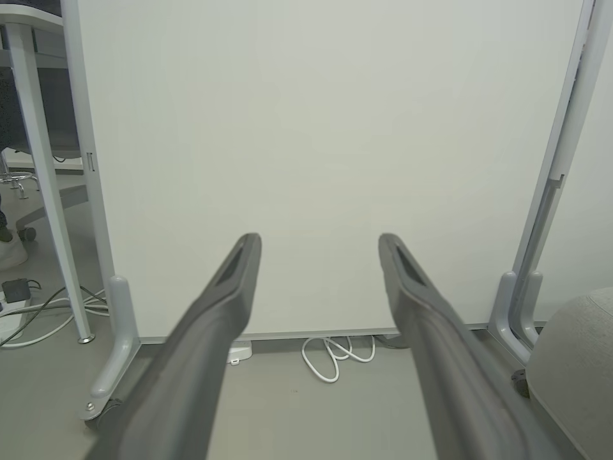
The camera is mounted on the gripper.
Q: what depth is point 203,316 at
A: approximately 7.6 cm
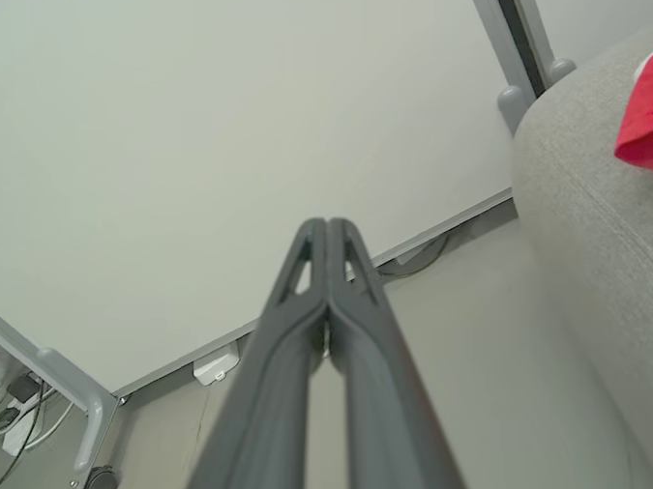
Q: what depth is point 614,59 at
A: approximately 39.0 cm
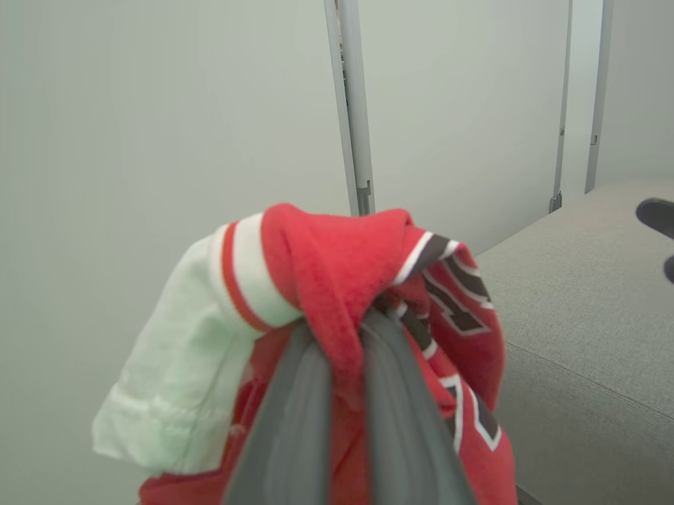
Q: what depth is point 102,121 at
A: approximately 46.7 cm
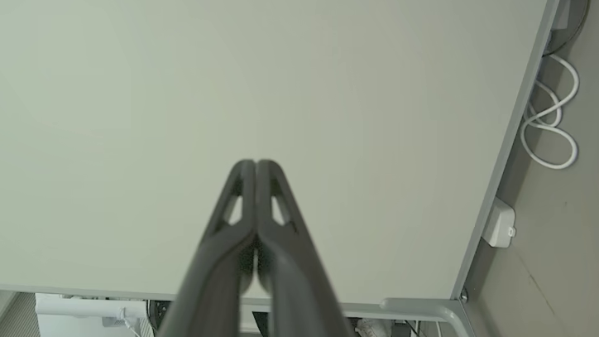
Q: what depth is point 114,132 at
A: approximately 75.5 cm
